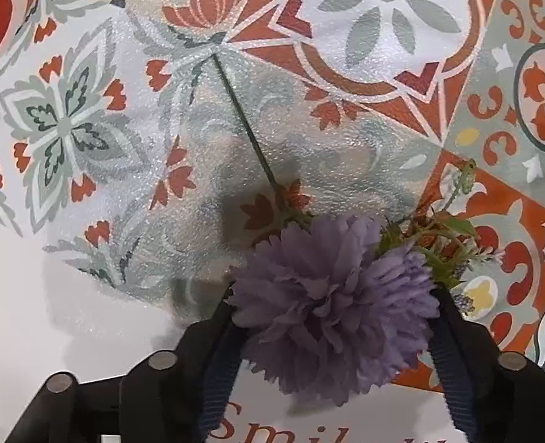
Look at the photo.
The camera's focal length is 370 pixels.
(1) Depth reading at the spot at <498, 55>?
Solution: 12.5 centimeters
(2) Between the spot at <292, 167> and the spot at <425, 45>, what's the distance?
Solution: 7.1 centimeters
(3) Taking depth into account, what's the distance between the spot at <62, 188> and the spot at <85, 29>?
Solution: 6.2 centimeters
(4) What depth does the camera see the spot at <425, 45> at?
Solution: 12.4 centimeters
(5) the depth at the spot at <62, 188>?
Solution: 13.1 centimeters
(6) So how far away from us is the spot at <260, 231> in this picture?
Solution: 13.6 centimeters
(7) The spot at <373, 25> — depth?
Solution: 12.3 centimeters
